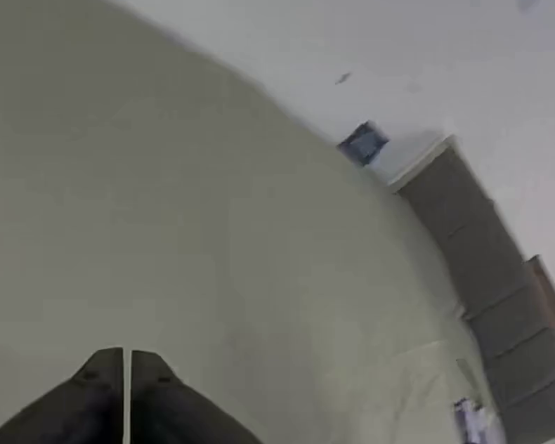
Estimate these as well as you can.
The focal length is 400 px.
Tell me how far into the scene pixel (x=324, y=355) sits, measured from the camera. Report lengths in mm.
579 millimetres.

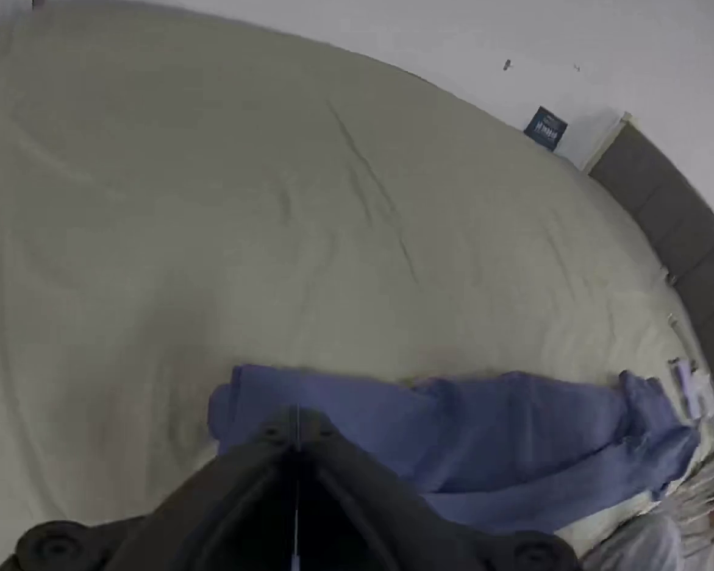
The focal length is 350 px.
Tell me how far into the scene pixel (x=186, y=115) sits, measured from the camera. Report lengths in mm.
331 millimetres.

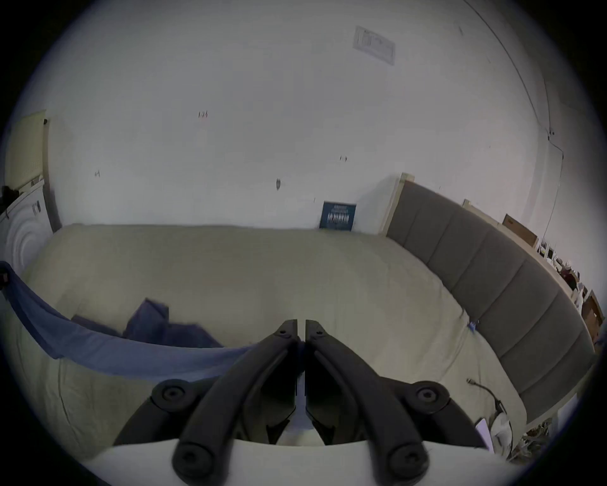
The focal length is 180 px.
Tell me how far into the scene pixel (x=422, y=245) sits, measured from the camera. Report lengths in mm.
633 millimetres.

